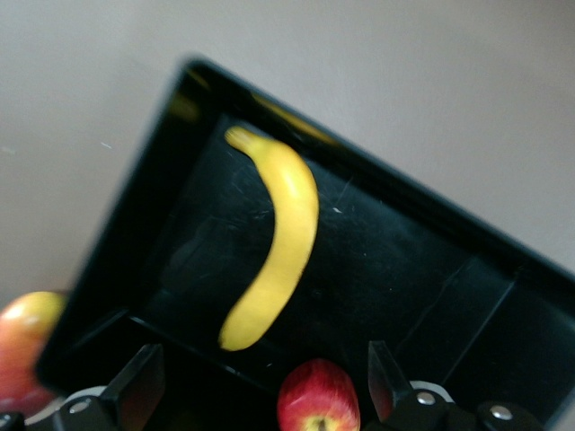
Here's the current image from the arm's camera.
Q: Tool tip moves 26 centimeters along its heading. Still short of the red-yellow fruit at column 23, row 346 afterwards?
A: No
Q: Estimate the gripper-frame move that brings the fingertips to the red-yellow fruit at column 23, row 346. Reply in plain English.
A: You'd move 21.0 centimeters left, 5.3 centimeters down and 11.6 centimeters forward.
